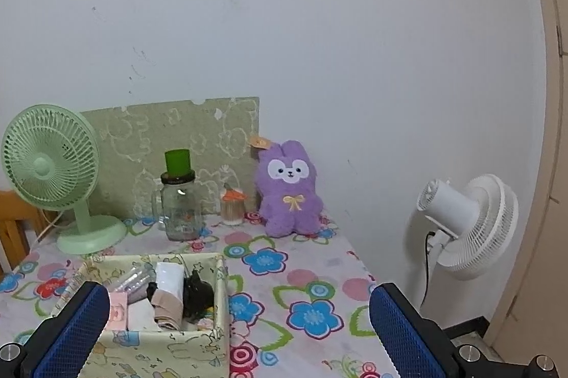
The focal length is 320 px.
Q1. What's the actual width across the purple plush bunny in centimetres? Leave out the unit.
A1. 11.8

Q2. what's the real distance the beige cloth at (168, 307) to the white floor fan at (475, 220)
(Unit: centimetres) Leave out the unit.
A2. 72.4

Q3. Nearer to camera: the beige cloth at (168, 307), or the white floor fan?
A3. beige cloth

